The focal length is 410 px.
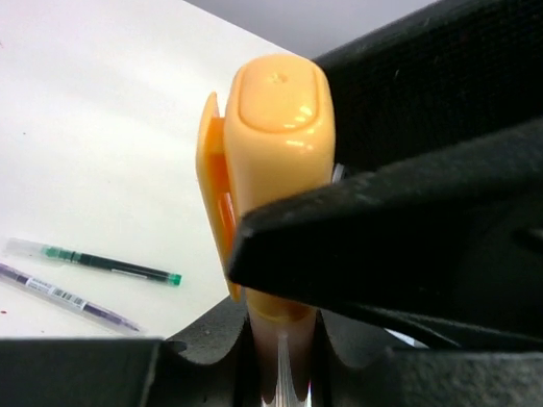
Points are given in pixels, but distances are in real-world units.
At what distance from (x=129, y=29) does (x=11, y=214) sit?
0.347m

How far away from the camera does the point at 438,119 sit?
7.6 cm

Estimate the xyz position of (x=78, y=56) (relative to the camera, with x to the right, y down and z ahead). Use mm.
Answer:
(-240, -183, 522)

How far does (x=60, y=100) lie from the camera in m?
0.465

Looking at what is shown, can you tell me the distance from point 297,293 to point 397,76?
0.042 m

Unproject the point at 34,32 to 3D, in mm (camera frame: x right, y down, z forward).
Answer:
(-295, -213, 525)

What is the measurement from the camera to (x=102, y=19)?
589mm

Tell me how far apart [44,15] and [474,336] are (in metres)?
0.655

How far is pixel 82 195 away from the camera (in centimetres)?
39.6

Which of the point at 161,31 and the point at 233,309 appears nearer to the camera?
the point at 233,309

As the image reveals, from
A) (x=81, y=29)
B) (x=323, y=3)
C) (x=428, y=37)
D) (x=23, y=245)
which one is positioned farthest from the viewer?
(x=323, y=3)

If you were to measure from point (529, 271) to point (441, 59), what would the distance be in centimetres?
4.1

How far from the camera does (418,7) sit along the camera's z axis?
25.82 inches

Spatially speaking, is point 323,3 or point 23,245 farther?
point 323,3

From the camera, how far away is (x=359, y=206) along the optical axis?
45mm

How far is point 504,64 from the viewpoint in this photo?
0.067m

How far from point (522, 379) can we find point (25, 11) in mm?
670

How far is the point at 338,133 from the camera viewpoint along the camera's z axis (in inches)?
3.14

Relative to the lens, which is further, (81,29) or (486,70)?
(81,29)

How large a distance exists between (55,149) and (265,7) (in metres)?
0.469

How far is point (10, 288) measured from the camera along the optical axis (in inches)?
12.64

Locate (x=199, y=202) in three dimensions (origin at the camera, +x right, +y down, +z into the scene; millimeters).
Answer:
(-75, -1, 433)

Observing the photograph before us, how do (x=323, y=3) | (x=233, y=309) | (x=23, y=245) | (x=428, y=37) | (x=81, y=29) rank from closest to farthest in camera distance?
(x=428, y=37)
(x=233, y=309)
(x=23, y=245)
(x=81, y=29)
(x=323, y=3)
